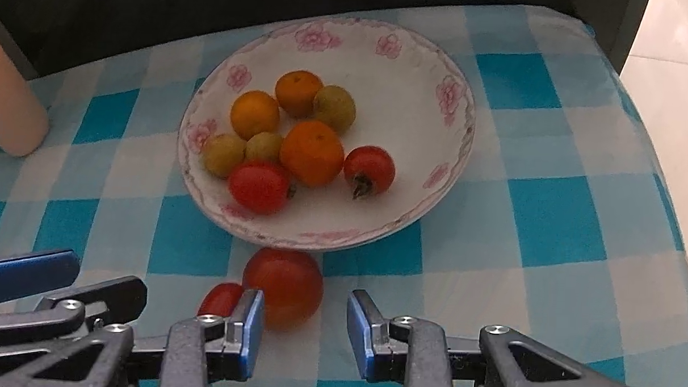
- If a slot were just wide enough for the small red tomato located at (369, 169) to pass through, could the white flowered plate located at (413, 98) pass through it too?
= no
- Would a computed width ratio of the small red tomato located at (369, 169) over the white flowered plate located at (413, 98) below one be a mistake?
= no
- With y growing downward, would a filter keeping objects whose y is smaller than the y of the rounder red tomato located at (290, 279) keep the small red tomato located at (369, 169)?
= yes
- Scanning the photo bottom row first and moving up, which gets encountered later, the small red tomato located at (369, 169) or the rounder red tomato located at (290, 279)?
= the small red tomato
